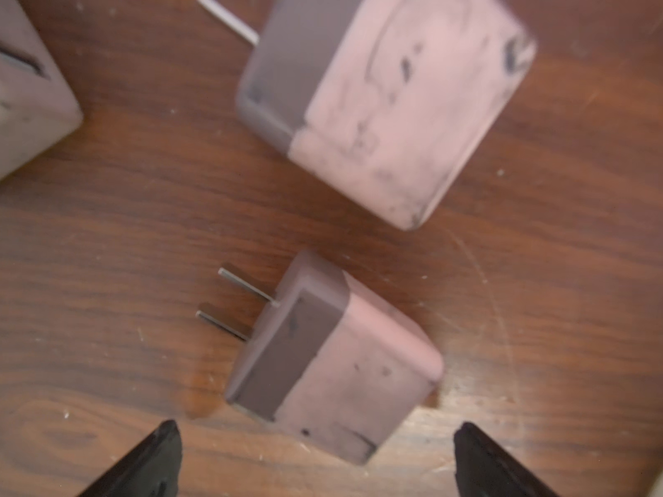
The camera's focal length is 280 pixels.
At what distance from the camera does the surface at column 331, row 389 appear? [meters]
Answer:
0.064 m
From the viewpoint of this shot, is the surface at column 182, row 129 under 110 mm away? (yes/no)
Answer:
yes
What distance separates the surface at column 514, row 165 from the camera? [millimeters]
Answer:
84 mm
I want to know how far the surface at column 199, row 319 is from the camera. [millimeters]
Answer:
87 mm
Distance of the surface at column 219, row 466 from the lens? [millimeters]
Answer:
100 mm
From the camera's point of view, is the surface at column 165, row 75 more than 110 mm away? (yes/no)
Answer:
no
